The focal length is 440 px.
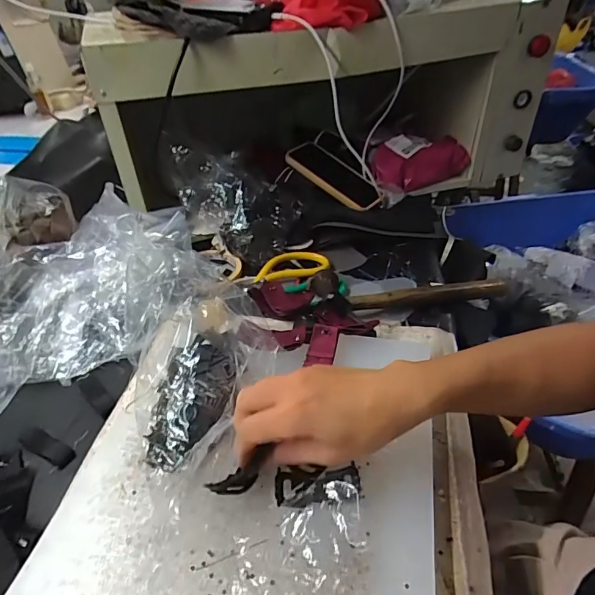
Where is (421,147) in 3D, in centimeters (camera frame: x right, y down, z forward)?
(20.9, -25.2, 74.3)

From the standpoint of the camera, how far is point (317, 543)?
0.287 metres

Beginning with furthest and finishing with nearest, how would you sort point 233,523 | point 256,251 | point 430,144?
point 430,144
point 256,251
point 233,523

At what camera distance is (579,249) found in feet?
2.936

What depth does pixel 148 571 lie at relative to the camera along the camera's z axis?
0.281 meters

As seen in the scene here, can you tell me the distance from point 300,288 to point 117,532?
0.331 metres

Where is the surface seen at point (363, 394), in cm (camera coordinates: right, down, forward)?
(4.4, 6.4, 29.2)

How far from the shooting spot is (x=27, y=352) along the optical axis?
18.11 inches

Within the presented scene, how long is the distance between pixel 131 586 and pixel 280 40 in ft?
1.897

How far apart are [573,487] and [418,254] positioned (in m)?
0.665

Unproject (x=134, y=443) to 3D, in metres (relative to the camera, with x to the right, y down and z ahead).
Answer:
(-0.131, 0.116, 0.353)

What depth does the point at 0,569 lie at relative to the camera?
303 mm

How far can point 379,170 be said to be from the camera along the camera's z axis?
29.04 inches

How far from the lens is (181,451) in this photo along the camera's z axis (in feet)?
1.018

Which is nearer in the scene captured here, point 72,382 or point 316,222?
point 72,382

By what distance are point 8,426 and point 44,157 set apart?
0.539m

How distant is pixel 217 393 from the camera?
358mm

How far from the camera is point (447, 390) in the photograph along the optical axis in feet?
0.985

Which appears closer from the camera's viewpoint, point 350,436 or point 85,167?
point 350,436

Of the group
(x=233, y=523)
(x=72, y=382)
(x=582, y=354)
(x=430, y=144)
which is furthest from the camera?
(x=430, y=144)

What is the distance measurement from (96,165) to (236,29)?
398mm

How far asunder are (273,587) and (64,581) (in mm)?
131
